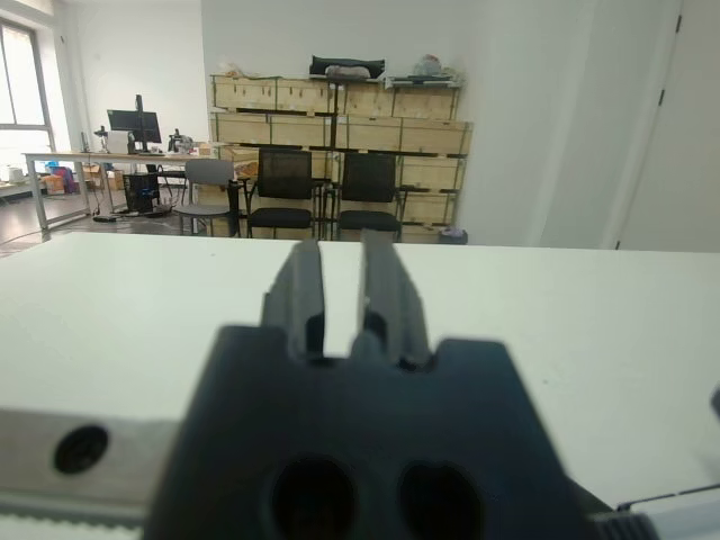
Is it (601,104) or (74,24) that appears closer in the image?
(601,104)

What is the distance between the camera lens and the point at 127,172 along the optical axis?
3463 millimetres

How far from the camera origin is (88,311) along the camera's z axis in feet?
1.289

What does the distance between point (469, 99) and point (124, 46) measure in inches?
138.01

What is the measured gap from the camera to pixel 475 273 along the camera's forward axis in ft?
1.821

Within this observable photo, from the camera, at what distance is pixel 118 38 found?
338.8 cm

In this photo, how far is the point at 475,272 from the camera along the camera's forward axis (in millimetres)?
562

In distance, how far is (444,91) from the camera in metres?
2.686

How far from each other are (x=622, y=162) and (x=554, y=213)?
1.980 ft

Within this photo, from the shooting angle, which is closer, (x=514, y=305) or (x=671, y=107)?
(x=514, y=305)

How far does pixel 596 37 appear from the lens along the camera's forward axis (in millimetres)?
2403

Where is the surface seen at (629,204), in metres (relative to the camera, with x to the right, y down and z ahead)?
(2.376, -0.554, 2.697)

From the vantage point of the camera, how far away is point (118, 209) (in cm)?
365.6

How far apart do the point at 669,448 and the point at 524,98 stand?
3054mm

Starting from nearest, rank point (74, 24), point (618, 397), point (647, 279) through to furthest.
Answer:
point (618, 397) → point (647, 279) → point (74, 24)

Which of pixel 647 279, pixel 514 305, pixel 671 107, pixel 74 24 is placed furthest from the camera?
pixel 74 24

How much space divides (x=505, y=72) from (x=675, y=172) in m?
1.386

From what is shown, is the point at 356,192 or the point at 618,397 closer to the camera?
the point at 618,397

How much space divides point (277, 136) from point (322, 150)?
39.1cm

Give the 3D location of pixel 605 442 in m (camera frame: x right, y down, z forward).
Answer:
(0.187, 0.121, 0.230)

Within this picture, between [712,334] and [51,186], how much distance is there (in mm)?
5247

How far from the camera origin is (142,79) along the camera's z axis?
3484mm

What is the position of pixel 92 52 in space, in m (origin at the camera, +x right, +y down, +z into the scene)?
(-2.625, -2.330, 3.450)
